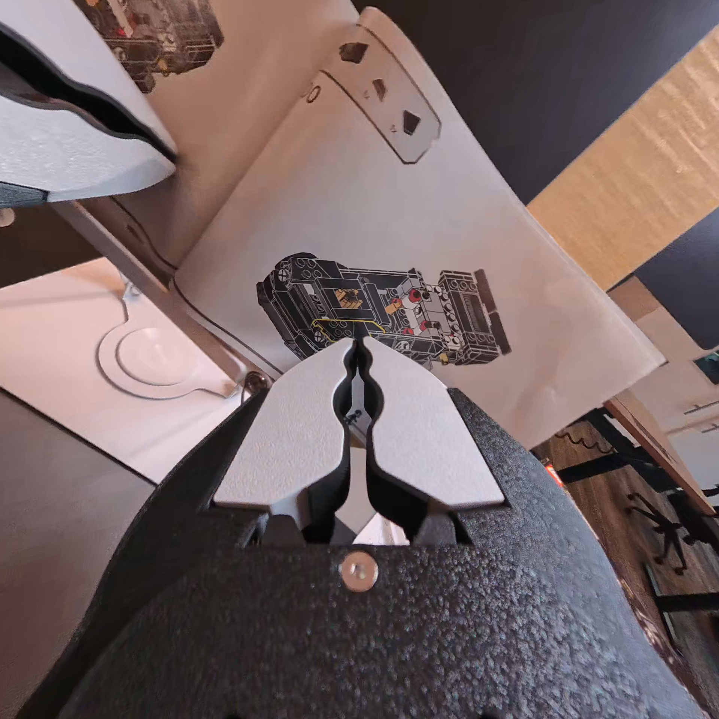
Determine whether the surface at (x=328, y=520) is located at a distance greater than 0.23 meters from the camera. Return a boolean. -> true
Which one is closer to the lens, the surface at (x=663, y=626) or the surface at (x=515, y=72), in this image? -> surface at (x=515, y=72)
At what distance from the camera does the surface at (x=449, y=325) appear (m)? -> 0.130
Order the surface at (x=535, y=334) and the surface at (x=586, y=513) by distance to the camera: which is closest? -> surface at (x=535, y=334)
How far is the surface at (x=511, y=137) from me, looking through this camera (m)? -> 0.111
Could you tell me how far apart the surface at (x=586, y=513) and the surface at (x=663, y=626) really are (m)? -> 0.754
